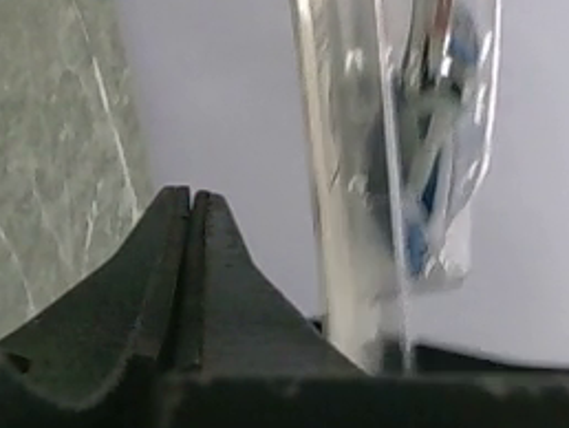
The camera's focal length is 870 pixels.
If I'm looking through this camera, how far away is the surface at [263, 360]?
Estimated at 0.080 metres.
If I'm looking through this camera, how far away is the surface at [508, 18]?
Estimated at 0.495 metres.
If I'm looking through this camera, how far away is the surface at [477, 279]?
Estimated at 0.573 metres.
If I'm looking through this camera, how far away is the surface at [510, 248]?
Estimated at 0.559 metres.
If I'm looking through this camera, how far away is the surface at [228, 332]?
Estimated at 0.088 metres.
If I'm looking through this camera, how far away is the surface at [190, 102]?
Estimated at 0.550 metres.
